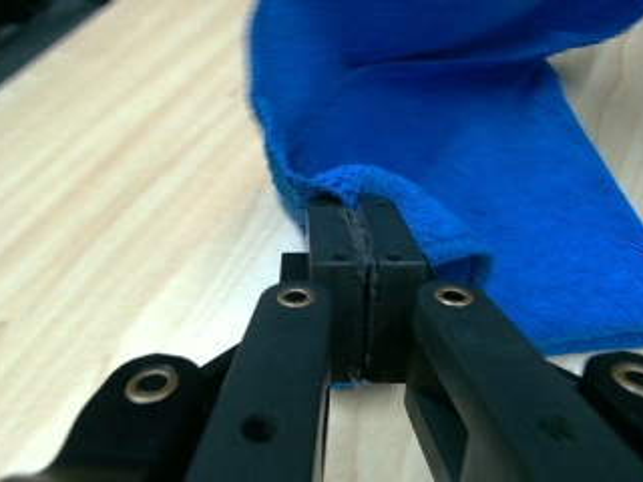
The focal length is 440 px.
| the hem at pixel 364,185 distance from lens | 14 centimetres. |
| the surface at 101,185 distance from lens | 25 centimetres. |
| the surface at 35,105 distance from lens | 30 centimetres. |
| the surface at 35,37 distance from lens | 172 centimetres. |
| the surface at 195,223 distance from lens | 22 centimetres. |
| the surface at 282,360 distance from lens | 6 centimetres. |
